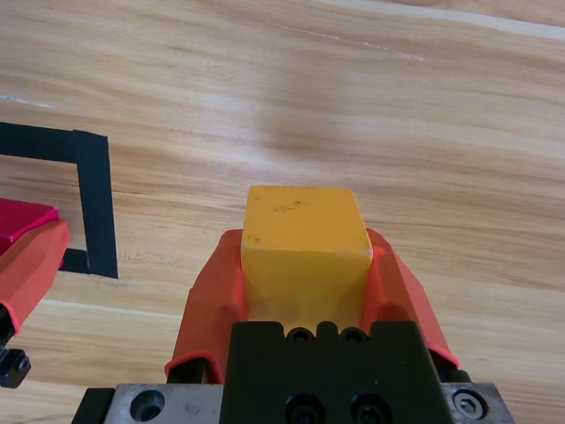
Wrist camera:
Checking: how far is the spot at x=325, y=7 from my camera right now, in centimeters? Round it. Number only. 18
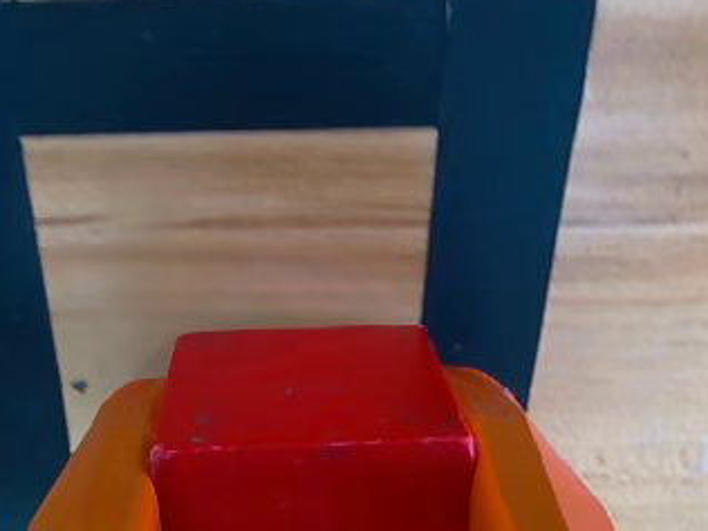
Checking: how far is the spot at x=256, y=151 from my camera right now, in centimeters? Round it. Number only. 13
